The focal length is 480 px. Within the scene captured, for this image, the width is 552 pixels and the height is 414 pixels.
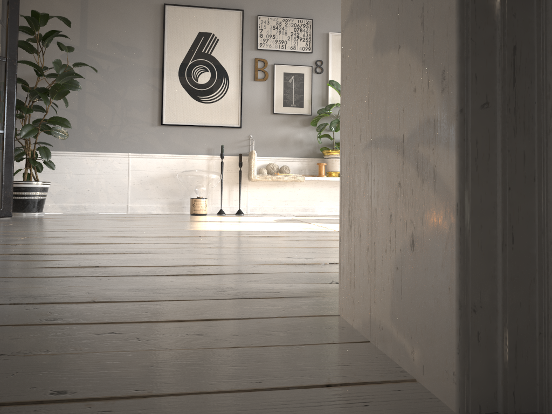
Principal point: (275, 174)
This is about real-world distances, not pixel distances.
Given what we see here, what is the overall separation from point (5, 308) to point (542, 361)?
0.91 meters

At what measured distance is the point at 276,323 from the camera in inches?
33.3

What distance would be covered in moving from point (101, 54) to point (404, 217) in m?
4.68

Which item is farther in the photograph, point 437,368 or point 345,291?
point 345,291

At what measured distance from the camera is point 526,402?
1.67 feet

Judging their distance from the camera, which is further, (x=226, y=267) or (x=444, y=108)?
(x=226, y=267)

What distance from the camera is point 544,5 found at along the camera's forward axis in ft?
1.71

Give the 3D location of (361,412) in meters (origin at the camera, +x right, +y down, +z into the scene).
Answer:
(0.09, 0.25, 0.50)

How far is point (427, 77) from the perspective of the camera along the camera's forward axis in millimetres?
581

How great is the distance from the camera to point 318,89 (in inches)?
200

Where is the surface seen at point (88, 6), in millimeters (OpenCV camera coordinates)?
(-1860, -1660, 4722)

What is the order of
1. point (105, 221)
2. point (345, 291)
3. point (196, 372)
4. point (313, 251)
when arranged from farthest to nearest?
point (105, 221), point (313, 251), point (345, 291), point (196, 372)

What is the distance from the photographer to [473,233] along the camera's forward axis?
0.51 m

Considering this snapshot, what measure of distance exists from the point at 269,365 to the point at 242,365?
35 mm

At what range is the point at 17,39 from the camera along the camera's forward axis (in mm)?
3700

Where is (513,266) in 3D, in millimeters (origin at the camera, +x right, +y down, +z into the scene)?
(255, 99, 511)

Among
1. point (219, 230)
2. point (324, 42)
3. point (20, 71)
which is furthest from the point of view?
point (324, 42)

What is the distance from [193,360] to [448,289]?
0.35 meters

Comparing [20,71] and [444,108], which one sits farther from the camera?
[20,71]

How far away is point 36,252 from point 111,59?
3417 mm

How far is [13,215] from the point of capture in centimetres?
401

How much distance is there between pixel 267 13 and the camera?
5025 mm

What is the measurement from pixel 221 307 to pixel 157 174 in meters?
3.99
